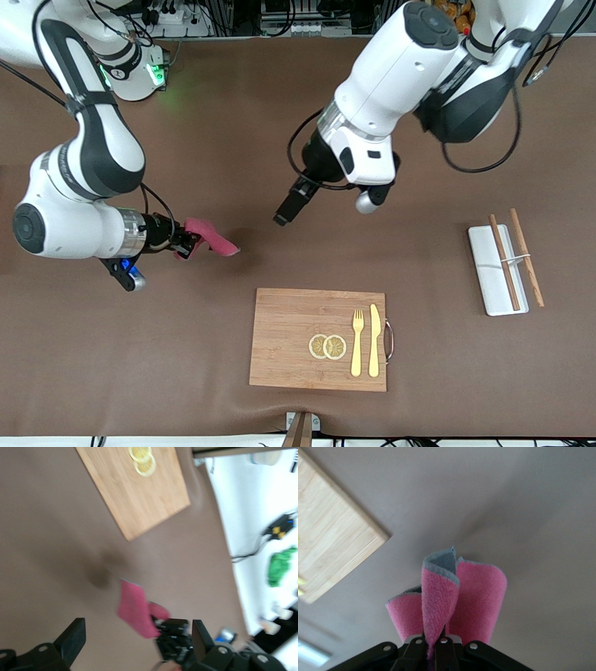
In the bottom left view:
Query: My fingers vs the cloth located at (134, 608): how far apart, left to right?
Result: 2.7 centimetres left
Query: how far ahead of the gripper tips is the cloth located at (134, 608) along its axis
Result: 24.3 centimetres
